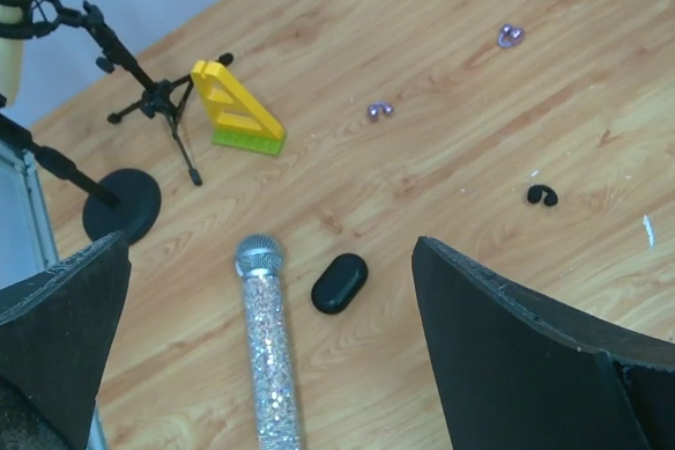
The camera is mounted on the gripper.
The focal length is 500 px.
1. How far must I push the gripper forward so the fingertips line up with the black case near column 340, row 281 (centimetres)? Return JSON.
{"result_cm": 15.5}
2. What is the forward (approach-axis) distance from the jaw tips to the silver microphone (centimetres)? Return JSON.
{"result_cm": 9.6}
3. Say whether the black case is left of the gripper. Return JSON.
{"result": false}
